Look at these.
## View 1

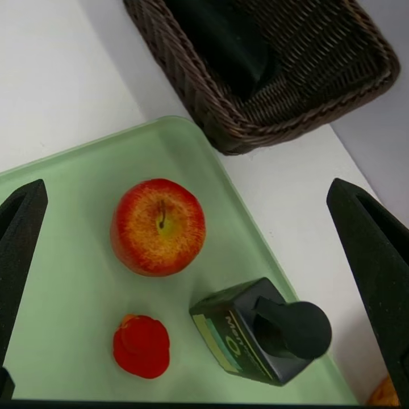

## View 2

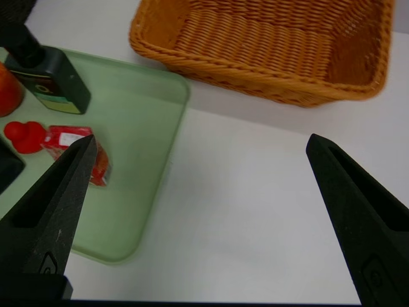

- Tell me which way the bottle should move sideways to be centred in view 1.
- left
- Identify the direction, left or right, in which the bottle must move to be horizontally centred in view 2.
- right
